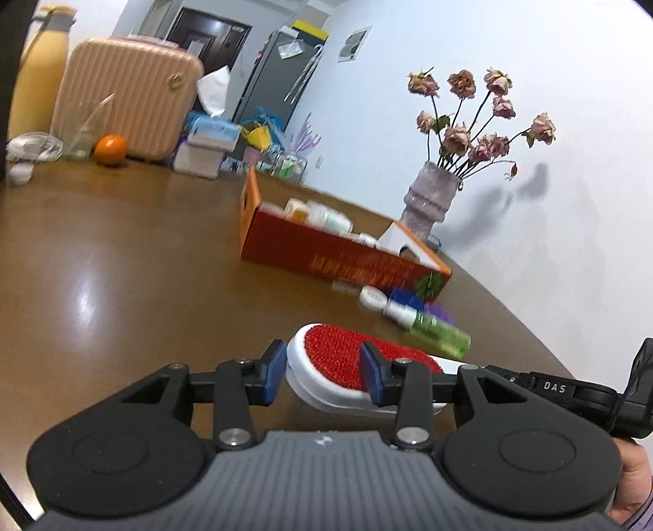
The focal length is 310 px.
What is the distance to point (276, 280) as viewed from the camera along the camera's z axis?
35.8 cm

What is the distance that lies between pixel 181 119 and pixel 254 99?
2.63 meters

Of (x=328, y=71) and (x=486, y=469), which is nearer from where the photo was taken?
(x=486, y=469)

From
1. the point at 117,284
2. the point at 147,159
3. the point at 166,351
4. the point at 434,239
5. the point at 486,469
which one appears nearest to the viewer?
the point at 486,469

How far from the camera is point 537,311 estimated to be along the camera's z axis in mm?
678

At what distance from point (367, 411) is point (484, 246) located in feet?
2.88

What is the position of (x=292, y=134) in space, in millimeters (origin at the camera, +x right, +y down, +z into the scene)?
(-324, -1319, 2705)

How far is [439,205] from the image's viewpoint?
801 millimetres

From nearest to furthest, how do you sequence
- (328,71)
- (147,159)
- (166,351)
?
(166,351)
(147,159)
(328,71)

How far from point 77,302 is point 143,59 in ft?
1.61

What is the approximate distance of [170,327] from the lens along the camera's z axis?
220 mm

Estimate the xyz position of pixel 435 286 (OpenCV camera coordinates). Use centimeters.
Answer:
(17.4, 2.2, 46.5)

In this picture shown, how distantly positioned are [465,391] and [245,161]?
9.843 ft

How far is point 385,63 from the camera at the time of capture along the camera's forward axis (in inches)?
61.13

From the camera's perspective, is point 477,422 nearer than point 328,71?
Yes

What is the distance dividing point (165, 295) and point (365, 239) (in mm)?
445

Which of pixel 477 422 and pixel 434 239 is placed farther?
pixel 434 239

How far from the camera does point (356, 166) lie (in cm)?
163.8

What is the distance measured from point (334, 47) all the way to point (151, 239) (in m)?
2.90

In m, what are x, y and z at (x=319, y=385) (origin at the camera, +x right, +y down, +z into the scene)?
(-0.003, 0.052, 0.135)

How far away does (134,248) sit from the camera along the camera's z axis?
11.01 inches

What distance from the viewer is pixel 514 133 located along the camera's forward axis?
79.3 centimetres

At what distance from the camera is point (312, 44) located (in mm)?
2526
